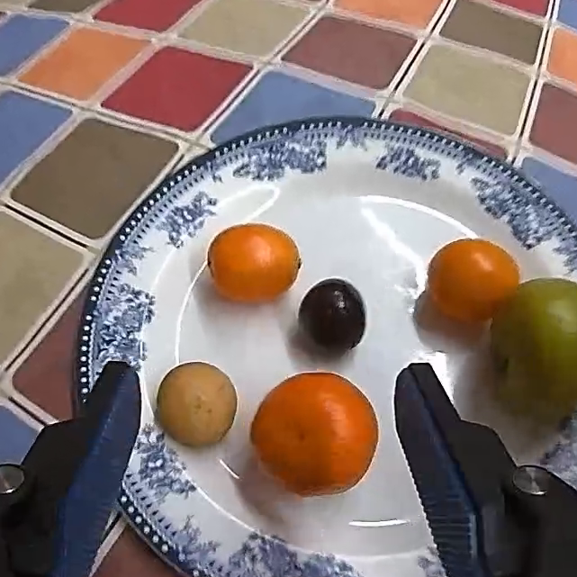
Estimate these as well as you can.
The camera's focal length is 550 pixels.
Suppose the image is cut in two down the middle and only the left piece is saved. Is the yellow-green fruit @ (555, 359) in the saved piece?
no

Moving the yellow-green fruit @ (555, 359) only sideways to close the gap with the yellow fruit @ (195, 403), does it go right or left?
left

If you kept only the pixel columns with index below width / 2, would the yellow fruit @ (195, 403) still be visible?
yes

